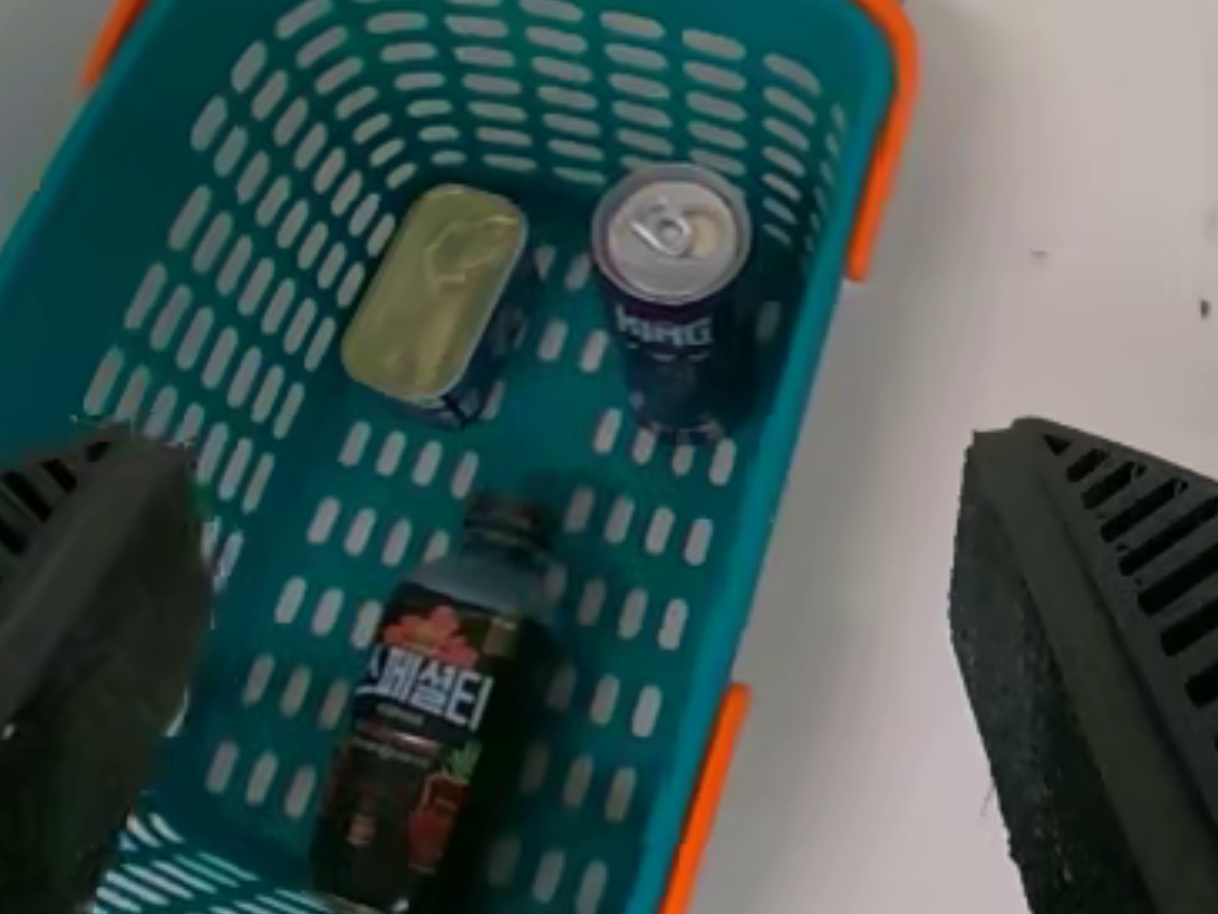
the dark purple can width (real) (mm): 46
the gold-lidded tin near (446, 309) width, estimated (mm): 70
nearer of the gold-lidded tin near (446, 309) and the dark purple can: dark purple can
